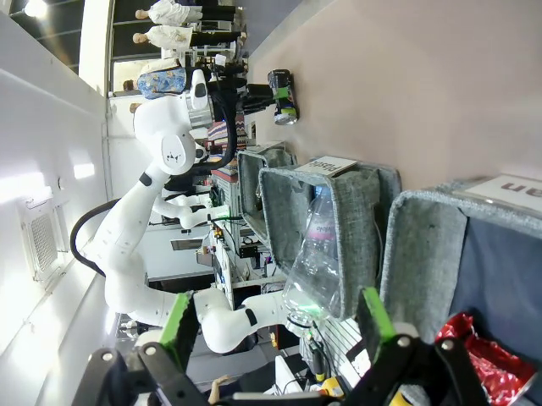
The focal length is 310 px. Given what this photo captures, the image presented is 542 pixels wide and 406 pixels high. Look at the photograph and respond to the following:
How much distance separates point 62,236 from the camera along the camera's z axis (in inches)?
111.17

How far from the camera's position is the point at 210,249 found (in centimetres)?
318.8

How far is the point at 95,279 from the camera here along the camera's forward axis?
361.9 cm

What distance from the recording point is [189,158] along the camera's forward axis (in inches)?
24.02

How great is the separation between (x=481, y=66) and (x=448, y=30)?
64 millimetres

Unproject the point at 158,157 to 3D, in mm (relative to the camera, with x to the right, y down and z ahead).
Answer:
(-236, -107, 607)

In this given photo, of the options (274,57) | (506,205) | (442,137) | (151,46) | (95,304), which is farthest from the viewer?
(151,46)

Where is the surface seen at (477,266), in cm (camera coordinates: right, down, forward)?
(21.7, 6.0, 26.9)

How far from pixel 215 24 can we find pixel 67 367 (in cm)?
425.0

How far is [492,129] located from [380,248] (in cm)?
22.2

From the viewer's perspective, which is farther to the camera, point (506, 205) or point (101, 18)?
point (101, 18)

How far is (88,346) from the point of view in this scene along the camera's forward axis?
9.396 ft

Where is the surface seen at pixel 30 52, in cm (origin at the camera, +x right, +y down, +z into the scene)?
(-222.5, -144.6, 190.5)

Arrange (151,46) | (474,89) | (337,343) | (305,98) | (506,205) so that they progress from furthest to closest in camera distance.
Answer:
(151,46)
(337,343)
(305,98)
(474,89)
(506,205)

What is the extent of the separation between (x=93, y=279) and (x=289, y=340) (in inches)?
114.13

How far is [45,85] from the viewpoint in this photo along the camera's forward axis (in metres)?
2.352

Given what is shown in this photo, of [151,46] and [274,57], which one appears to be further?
[151,46]

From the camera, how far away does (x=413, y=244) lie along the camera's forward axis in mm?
313

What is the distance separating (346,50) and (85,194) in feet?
13.904

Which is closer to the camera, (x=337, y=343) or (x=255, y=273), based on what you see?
(x=337, y=343)

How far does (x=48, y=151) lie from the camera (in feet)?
8.527

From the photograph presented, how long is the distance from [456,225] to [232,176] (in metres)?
1.940

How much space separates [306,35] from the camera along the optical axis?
59.3cm
